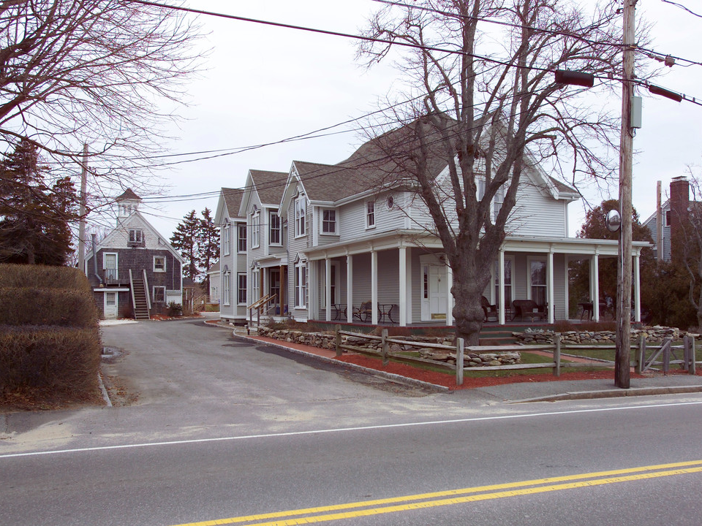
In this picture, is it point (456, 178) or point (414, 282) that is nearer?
point (456, 178)

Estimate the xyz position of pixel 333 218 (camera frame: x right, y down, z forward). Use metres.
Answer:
(-0.89, -2.20, 28.35)

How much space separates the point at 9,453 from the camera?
7.62 metres

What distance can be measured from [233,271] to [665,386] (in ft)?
91.9

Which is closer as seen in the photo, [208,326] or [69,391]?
[69,391]

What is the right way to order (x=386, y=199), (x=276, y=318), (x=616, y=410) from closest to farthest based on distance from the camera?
(x=616, y=410)
(x=386, y=199)
(x=276, y=318)

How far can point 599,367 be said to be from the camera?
15.6 metres

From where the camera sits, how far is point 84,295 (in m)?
12.5

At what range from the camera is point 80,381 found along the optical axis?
11.2 metres

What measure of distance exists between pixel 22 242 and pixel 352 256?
13.6m

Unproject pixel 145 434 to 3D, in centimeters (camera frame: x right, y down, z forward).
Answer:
(-316, 264, 883)

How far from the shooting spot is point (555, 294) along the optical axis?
2710cm

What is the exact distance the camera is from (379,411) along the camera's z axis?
35.3 ft

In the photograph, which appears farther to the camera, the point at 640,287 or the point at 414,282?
the point at 640,287

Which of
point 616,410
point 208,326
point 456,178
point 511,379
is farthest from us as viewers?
point 208,326

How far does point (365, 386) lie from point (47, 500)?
8.93 metres

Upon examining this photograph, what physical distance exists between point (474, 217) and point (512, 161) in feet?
6.04

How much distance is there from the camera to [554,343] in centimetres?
1406

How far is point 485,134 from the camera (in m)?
19.9

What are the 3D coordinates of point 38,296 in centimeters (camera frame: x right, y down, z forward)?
(-639, 68, 1178)

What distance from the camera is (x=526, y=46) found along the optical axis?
15.4 meters

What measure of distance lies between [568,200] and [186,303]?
36.2 meters

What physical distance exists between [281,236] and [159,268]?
22095 mm
